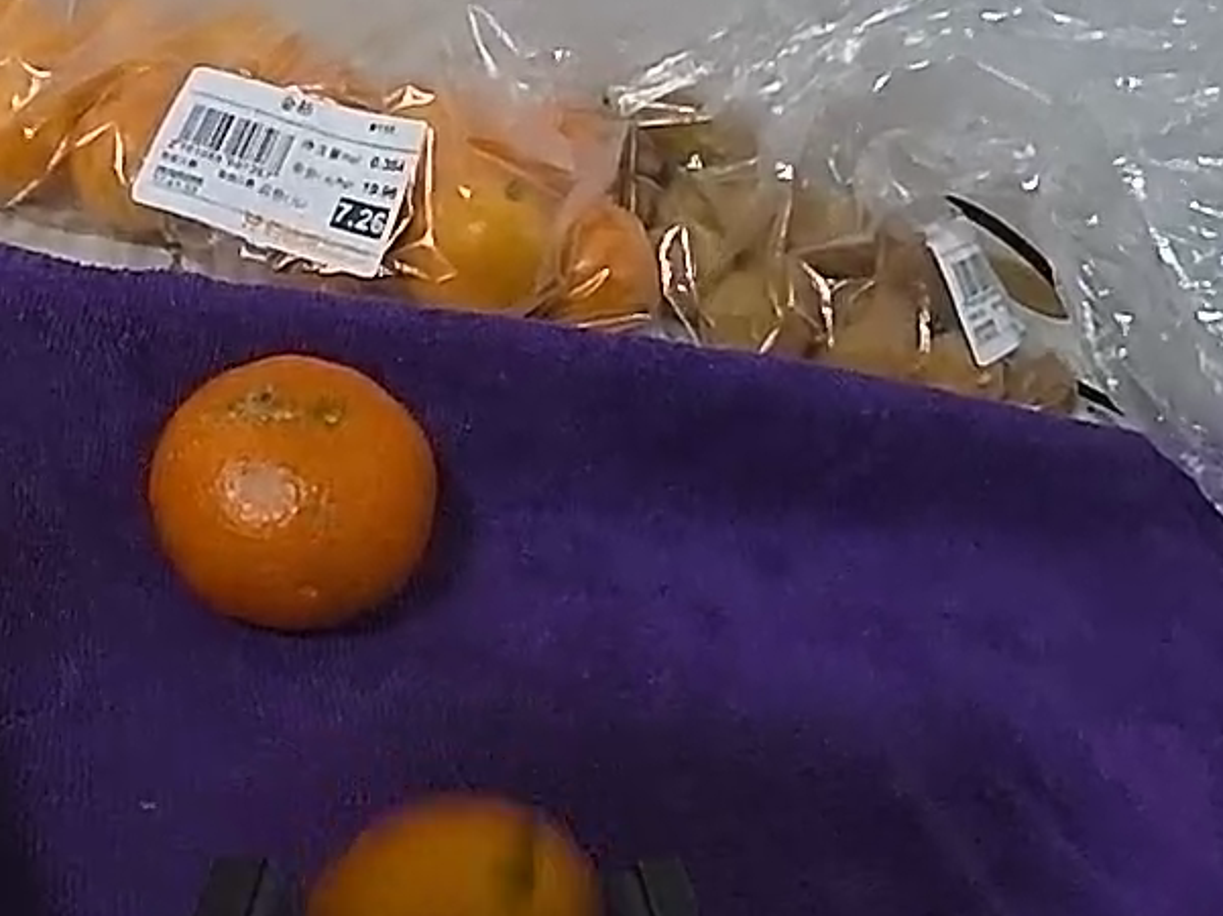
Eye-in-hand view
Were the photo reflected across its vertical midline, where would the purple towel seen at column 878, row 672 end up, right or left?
Left.
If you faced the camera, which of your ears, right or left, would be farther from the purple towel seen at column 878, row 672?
Right.
